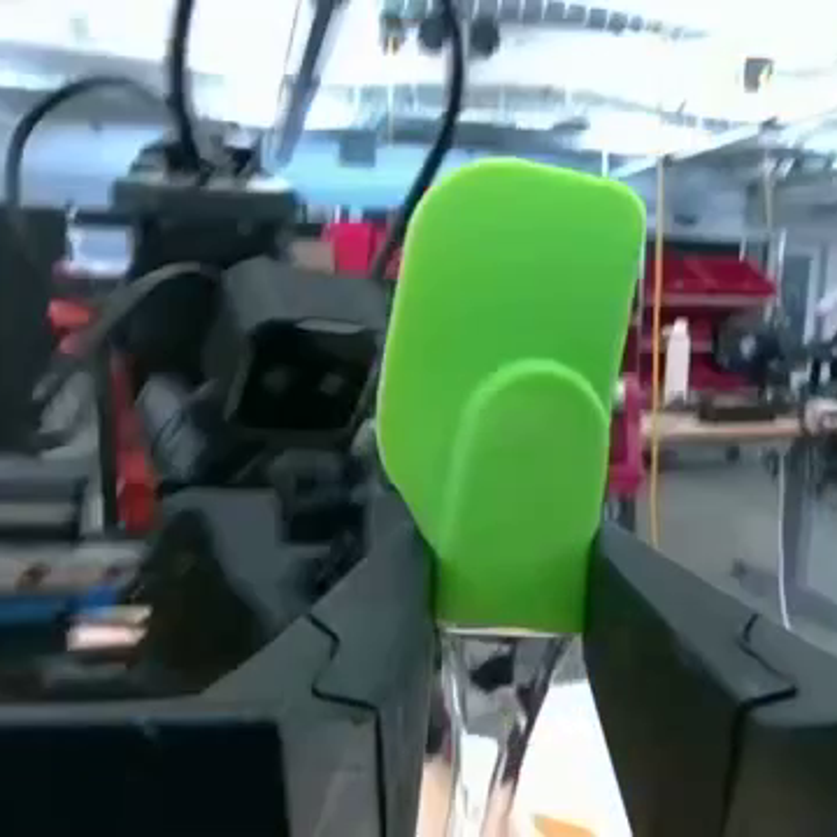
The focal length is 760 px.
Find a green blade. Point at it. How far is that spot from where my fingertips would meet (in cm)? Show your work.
Where the fingertips would meet: at (498, 553), depth ~ 10.9 cm
Green blade: at (524, 247), depth ~ 9.4 cm
Ahead = object depth - fingertip depth = 9.4 - 10.9 = -1.5 cm
Right of the fingertips ~ 0.2 cm
Down from the fingertips ~ -4.1 cm
Distance = sqrt(ahead**2 + right**2 + down**2) = sqrt((-1.5)**2 + 0.2**2 + (-4.1)**2) = 4.4 cm
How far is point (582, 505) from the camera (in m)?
0.095
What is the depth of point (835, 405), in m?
2.872
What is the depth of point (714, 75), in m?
4.542
